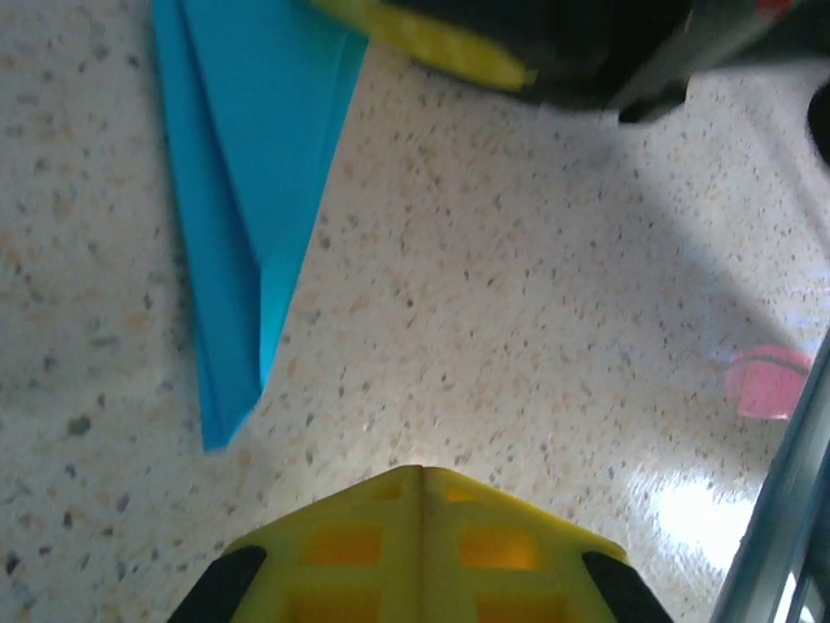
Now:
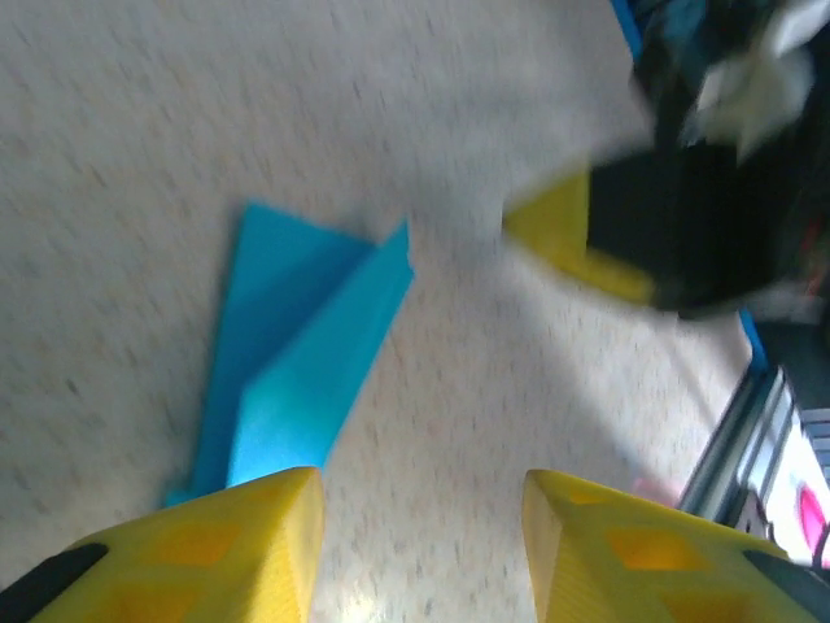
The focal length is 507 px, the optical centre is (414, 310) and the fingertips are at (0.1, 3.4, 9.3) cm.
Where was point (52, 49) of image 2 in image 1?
out of view
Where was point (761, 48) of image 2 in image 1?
out of view
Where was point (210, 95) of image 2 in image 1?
out of view
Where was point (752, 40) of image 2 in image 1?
out of view
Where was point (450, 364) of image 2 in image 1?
[512, 189]
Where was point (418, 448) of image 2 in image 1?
[476, 313]
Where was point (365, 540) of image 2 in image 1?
[407, 451]
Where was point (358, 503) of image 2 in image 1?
[393, 400]
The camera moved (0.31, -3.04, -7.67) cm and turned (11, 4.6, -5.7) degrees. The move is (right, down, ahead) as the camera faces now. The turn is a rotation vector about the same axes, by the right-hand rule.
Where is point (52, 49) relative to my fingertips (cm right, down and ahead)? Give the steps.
Same point in image 1: out of view, so can't triangulate
Depth by eye ≈ 16.5 cm
Right of the camera ≈ -12.0 cm
Down from the camera ≈ -8.6 cm
From the fingertips = (right, down, depth) − fingertips = (-12.0, -8.6, 16.5) − (0.1, 3.4, 9.3) = (-12.1, -12.0, 7.2) cm
Between the fingers? no
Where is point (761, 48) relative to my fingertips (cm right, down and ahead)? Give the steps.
Same point in image 1: out of view, so can't triangulate
Depth by eye ≈ 18.9 cm
Right of the camera ≈ 13.1 cm
Down from the camera ≈ -9.9 cm
From the fingertips = (right, down, depth) − fingertips = (13.1, -9.9, 18.9) − (0.1, 3.4, 9.3) = (13.0, -13.3, 9.6) cm
Between the fingers? no
